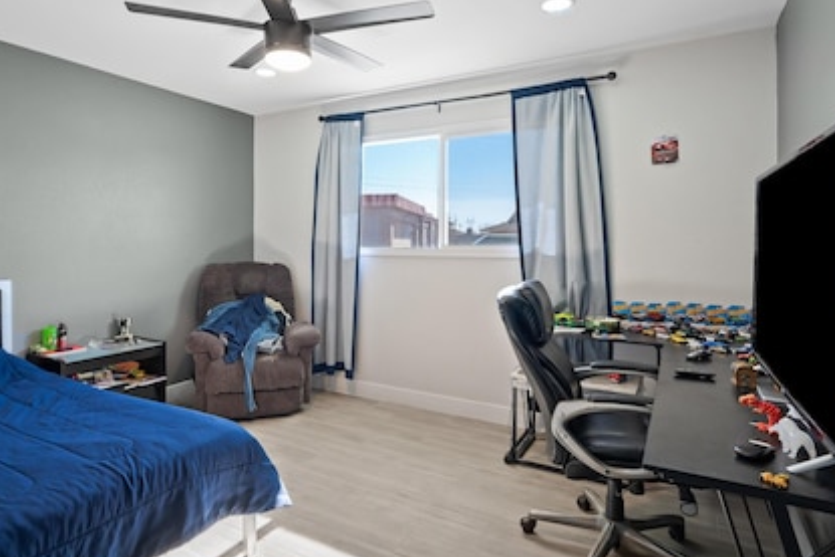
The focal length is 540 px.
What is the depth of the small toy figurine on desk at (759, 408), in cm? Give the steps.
Endpoints: (738, 396), (778, 423)
Physical size ≈ 14.3 cm
Apparent size = √((778 - 738)² + (423 - 396)²) = 48 px
Depth = focal length × physical size / apparent size = 540 × 14.3 / 48 = 160.9 cm
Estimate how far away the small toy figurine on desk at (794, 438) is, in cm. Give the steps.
Endpoints: (776, 422), (813, 458)
Physical size ≈ 12.9 cm
Apparent size = √((813 - 776)² + (458 - 422)²) = 52 px
Depth = focal length × physical size / apparent size = 540 × 12.9 / 52 = 134.0 cm
